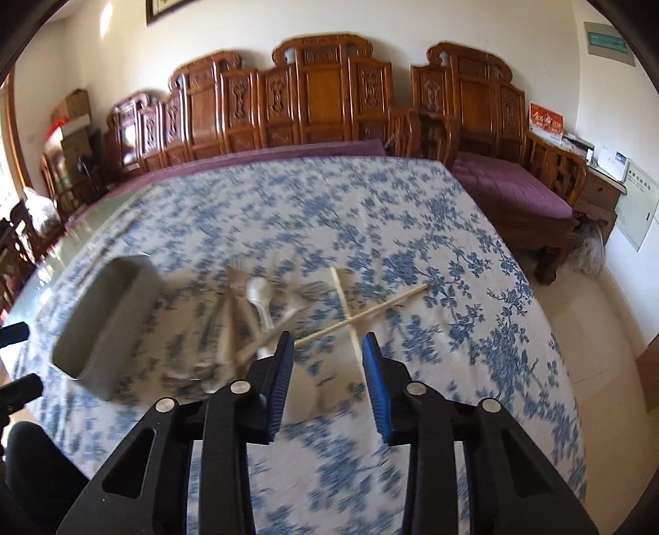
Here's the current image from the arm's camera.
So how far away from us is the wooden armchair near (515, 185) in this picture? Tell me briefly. Roughly 0.735 m from the viewpoint.
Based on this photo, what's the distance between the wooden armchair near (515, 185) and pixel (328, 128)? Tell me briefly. I get 0.925 m.
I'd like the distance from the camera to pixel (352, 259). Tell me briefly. Around 0.341 m.
